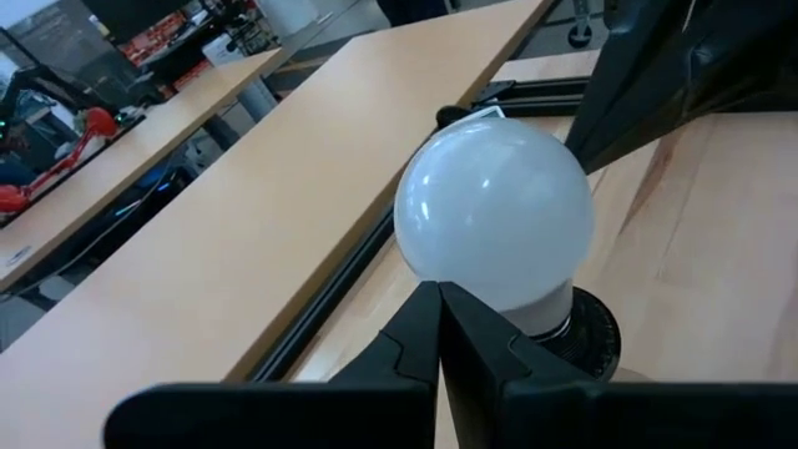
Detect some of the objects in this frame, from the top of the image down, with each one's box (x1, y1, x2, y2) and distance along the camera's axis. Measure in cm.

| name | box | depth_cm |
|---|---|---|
| white globe light bulb | [394, 118, 594, 336] | 11.5 |
| black metal rail | [249, 203, 394, 383] | 50.3 |
| black round lamp base | [532, 287, 621, 380] | 15.7 |

